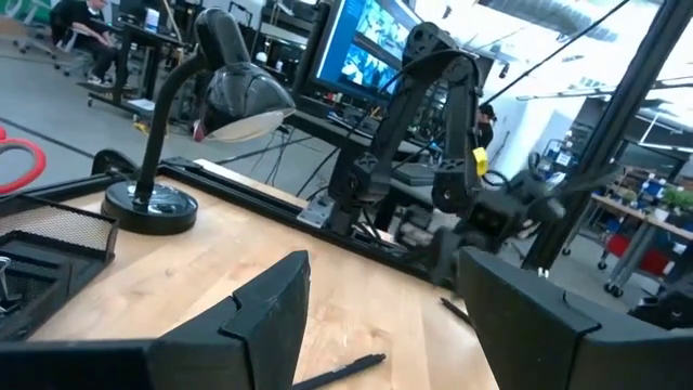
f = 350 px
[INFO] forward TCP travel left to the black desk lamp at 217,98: 35 cm.
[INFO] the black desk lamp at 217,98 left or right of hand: Left.
